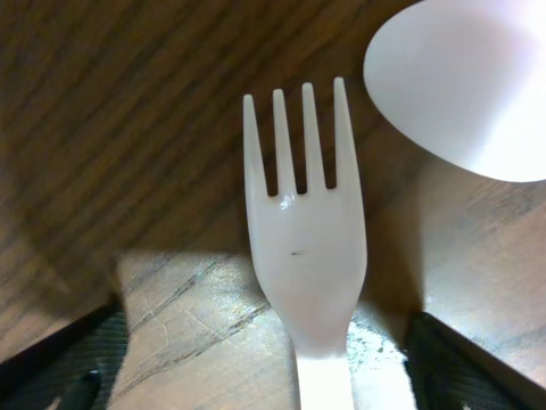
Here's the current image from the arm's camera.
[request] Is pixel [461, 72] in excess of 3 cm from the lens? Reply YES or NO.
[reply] YES
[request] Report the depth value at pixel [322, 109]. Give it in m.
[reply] around 0.076 m
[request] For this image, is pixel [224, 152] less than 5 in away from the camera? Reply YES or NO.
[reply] YES
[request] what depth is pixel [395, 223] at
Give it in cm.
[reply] around 8.6 cm
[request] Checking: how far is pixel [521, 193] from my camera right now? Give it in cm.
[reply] around 8.3 cm
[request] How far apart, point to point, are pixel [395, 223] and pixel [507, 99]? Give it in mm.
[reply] around 34 mm
